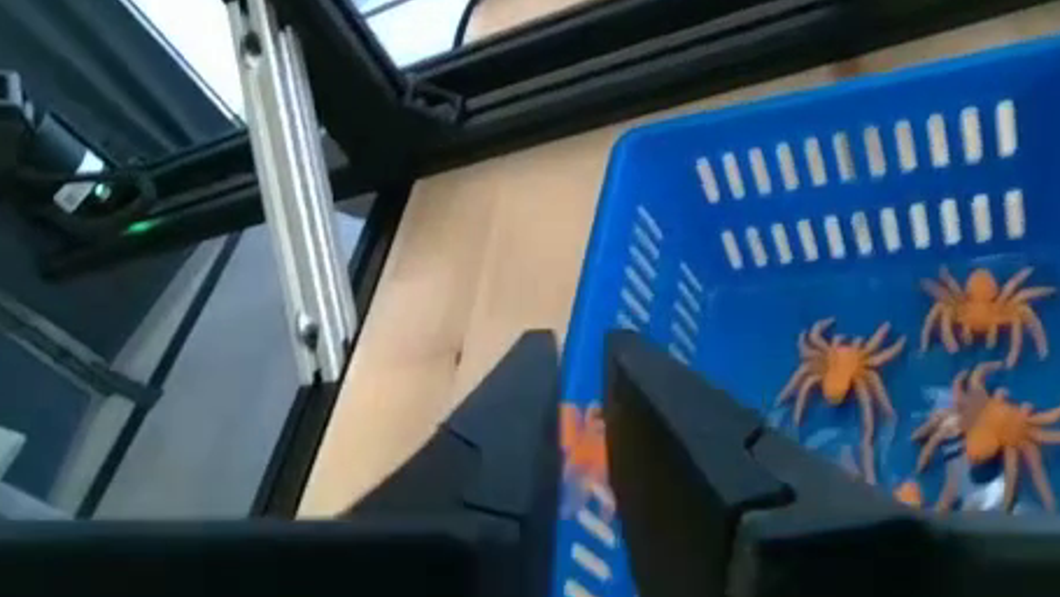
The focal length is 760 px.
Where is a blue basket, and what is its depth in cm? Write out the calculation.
Pixel: (991, 159)
Endpoints: (905, 71), (905, 476)
Span in pixels = 476 - 71 = 405 px
Actual span: about 9.2 cm
Depth = focal length * actual span / span in pixels = 760 * 9.2 / 405 = 17.3 cm
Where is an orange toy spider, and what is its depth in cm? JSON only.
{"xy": [974, 308], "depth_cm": 18.2}
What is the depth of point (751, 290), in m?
0.22
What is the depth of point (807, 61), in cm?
27.8
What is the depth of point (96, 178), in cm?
44.5
